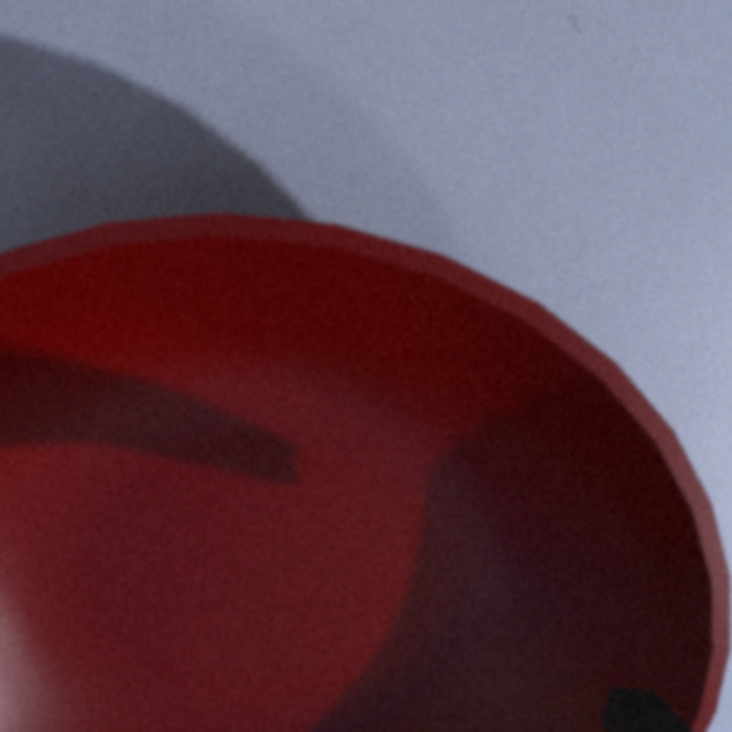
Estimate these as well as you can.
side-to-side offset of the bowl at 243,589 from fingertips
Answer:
0.5 inches to the left.
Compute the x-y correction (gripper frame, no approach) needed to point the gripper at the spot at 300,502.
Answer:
The offset is 0.1 inches to the right and 0.4 inches up.
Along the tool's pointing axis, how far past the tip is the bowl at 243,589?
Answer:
Roughly 1.8 inches.
